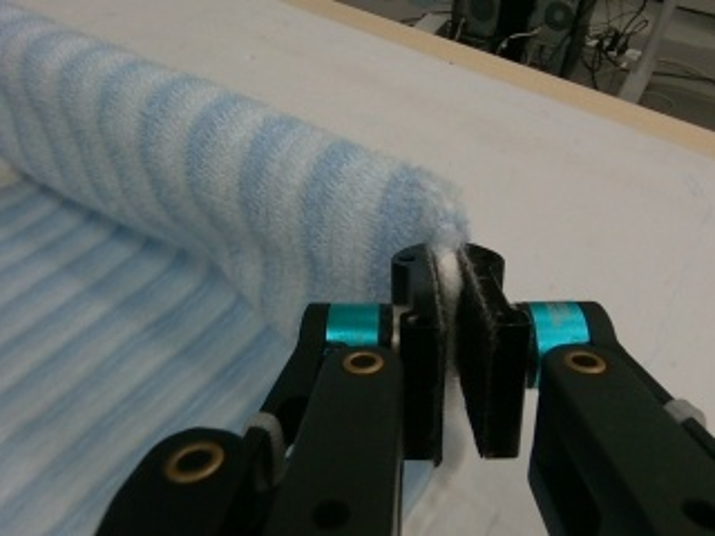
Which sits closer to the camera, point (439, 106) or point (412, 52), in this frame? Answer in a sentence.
Of point (439, 106) and point (412, 52), the shallower in depth is point (439, 106).

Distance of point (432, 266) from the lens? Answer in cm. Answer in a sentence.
In this image, the depth of point (432, 266) is roughly 9.3 cm.

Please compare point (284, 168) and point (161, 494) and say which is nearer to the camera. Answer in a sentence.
In the comparison between point (284, 168) and point (161, 494), the closer to the camera is point (161, 494).

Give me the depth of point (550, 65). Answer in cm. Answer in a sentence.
The scene depth at point (550, 65) is 154.3 cm.

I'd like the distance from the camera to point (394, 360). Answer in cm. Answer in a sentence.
The camera is separated from point (394, 360) by 6.9 cm.

